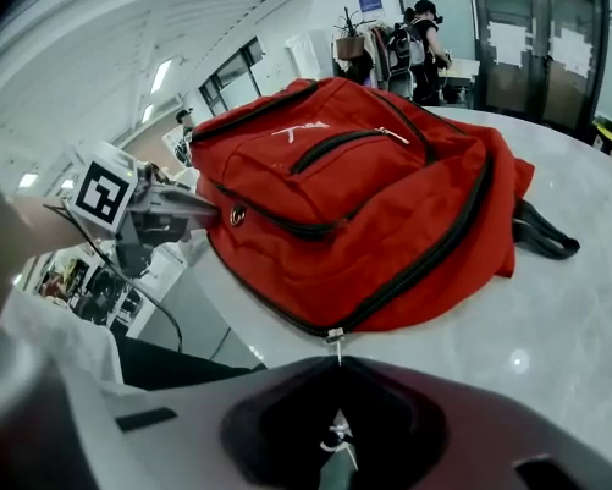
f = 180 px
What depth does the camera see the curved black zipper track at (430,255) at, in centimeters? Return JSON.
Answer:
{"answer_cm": 10.3}
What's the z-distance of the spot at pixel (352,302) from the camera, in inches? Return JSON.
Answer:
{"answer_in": 4.8}
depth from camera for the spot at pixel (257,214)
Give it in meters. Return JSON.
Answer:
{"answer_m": 0.217}
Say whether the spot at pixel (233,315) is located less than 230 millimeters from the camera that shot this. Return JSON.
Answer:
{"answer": true}
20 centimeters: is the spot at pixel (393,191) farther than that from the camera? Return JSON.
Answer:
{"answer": false}
